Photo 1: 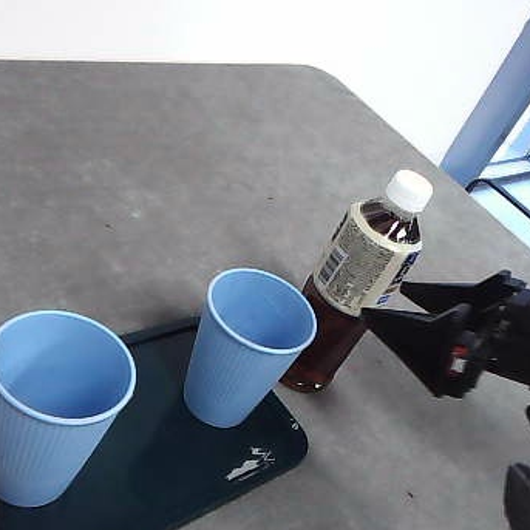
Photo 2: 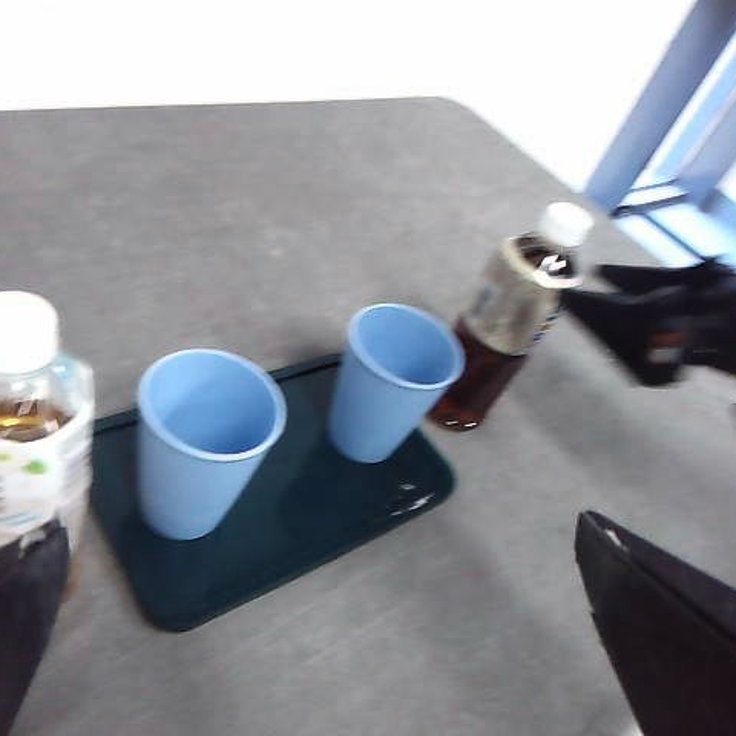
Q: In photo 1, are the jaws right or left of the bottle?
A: left
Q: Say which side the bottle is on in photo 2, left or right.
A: right
